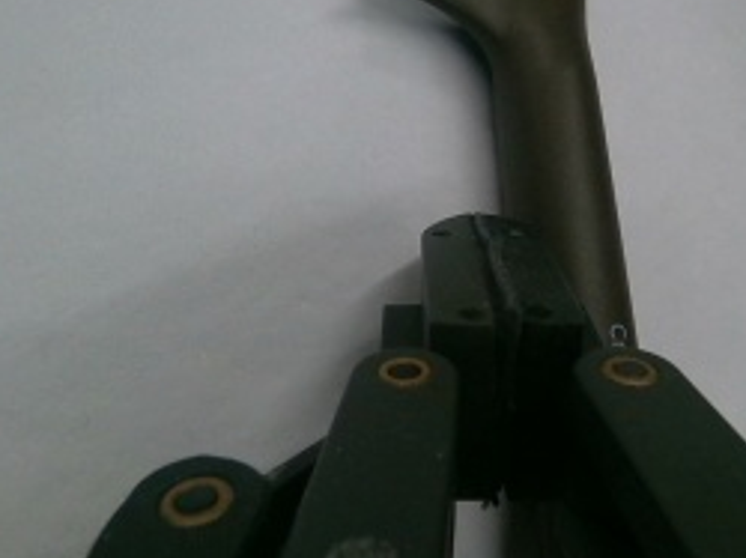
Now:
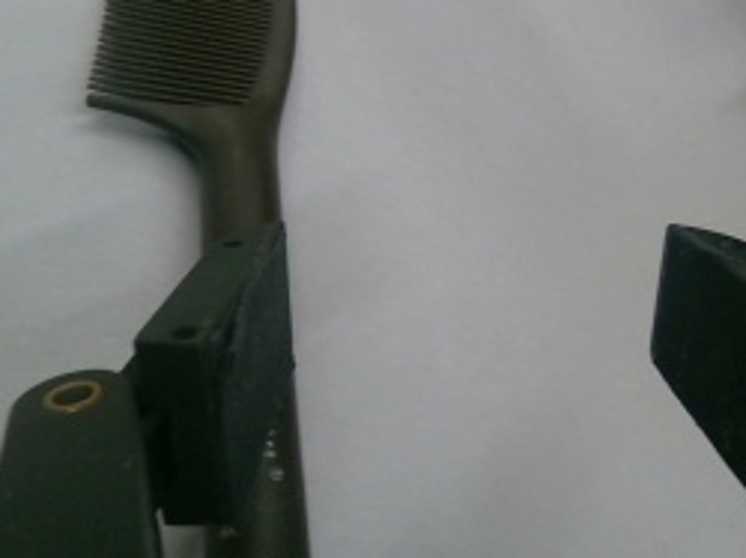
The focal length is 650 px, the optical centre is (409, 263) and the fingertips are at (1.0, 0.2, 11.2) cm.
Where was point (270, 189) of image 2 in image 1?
[582, 105]
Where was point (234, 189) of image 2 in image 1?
[547, 107]
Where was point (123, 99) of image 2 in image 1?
out of view
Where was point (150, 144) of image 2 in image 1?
[432, 36]
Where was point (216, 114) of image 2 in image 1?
out of view
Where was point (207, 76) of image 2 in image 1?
out of view
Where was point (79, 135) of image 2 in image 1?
[347, 20]
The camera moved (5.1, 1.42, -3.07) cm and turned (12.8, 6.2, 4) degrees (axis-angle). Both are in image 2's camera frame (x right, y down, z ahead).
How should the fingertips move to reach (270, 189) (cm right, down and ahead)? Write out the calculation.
In image 1: (582, 105)
Lens distortion: small
Corrected for the turn = (582, 105) rotated by (-12.8, -6.2, -4) degrees = (499, 246)
Shift in x = 499 − 270 = 229 px
Pixels from centre = 499 − 409 = 90 px
Depth = (focal length × move right − pixels from centre × move ahead) ÷ shift = (650 × 5.1 − 90 × (-3.07)) ÷ 229 = (3315 − (-276.3)) ÷ 229 = 3591.3 ÷ 229 = 15.7 cm
Right of the camera = (x − centre x) × depth ÷ focal length = (270 − 409) × 15.7 ÷ 650 = -3.4 cm
Down from the camera = (y − centre y) × depth ÷ focal length = (189 − 263) × 15.7 ÷ 650 = -1.8 cm
Offset = (right, down, depth) − fingertips = (-3.4, -1.8, 15.7) − (1.0, 0.2, 11.2) = (-4.4, -2.0, 4.5) cm
Would the fingertips close on that exact spot? no
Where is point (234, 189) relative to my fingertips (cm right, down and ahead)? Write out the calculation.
In image 1: (547, 107)
Lens distortion: small
Corrected for the turn = (547, 107) rotated by (-12.8, -6.2, -4) degrees = (466, 250)
Shift in x = 466 − 234 = 232 px
Pixels from centre = 466 − 409 = 57 px
Depth = (focal length × move right − pixels from centre × move ahead) ÷ shift = (650 × 5.1 − 57 × (-3.07)) ÷ 232 = (3315 − (-174.99)) ÷ 232 = 3489.99 ÷ 232 = 15.0 cm
Right of the camera = (x − centre x) × depth ÷ focal length = (234 − 409) × 15.0 ÷ 650 = -4.0 cm
Down from the camera = (y − centre y) × depth ÷ focal length = (189 − 263) × 15.0 ÷ 650 = -1.7 cm
Offset = (right, down, depth) − fingertips = (-4.0, -1.7, 15.0) − (1.0, 0.2, 11.2) = (-5.0, -1.9, 3.8) cm
Would the fingertips close on that exact spot? no
